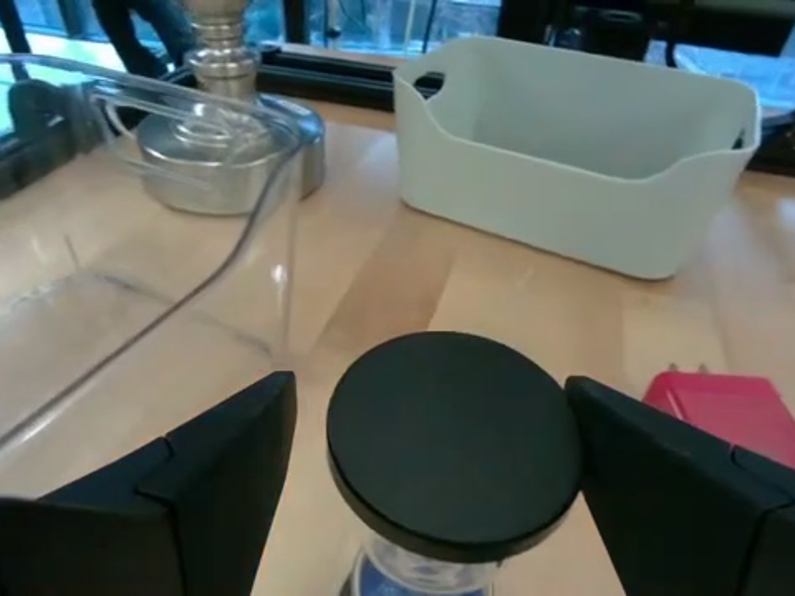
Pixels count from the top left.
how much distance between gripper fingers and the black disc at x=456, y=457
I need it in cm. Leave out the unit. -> 2.1
